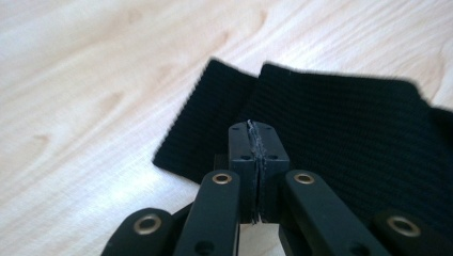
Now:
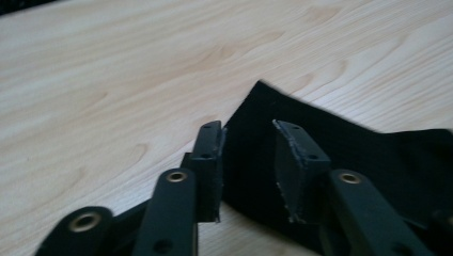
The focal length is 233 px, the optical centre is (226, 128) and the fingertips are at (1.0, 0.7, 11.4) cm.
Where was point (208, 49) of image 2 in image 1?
[113, 14]
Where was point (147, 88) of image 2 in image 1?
[45, 68]
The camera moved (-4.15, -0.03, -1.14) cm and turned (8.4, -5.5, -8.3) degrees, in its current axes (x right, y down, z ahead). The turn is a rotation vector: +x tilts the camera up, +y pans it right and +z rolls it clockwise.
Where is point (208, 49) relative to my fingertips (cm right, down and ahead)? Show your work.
In image 1: (113, 14)
Lens distortion: small
Corrected for the turn = (113, 14) rotated by (-8.4, 5.5, 8.3) degrees = (159, 45)
Disparity in x = 159 - 208 = -49 px
Pixels from centre = 159 - 226 = -67 px
Depth = (focal length × move right - pixels from centre × move ahead) / disparity = (233 × (-4.15) - (-67) × (-1.14)) / (-49) = (-966.95 - 76.38) / (-49) = -1043.33 / (-49) = 21.3 cm
Right of the camera = (x - centre x) × depth / focal length = (208 - 226) × 21.3 / 233 = -1.6 cm
Down from the camera = (y - centre y) × depth / focal length = (49 - 128) × 21.3 / 233 = -7.2 cm
From the fingertips = (right, down, depth) - fingertips = (-1.6, -7.2, 21.3) - (1.0, 0.7, 11.4) = (-2.6, -7.9, 9.9) cm
Between the fingers? no
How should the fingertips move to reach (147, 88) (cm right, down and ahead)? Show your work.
In image 1: (45, 68)
Lens distortion: small
Corrected for the turn = (45, 68) rotated by (-8.4, 5.5, 8.3) degrees = (90, 84)
Disparity in x = 90 - 147 = -57 px
Pixels from centre = 90 - 226 = -136 px
Depth = (focal length × move right - pixels from centre × move ahead) / disparity = (233 × (-4.15) - (-136) × (-1.14)) / (-57) = (-966.95 - 155.04) / (-57) = -1121.99 / (-57) = 19.7 cm
Right of the camera = (x - centre x) × depth / focal length = (147 - 226) × 19.7 / 233 = -6.7 cm
Down from the camera = (y - centre y) × depth / focal length = (88 - 128) × 19.7 / 233 = -3.4 cm
From the fingertips = (right, down, depth) - fingertips = (-6.7, -3.4, 19.7) - (1.0, 0.7, 11.4) = (-7.7, -4.1, 8.3) cm
Between the fingers? no
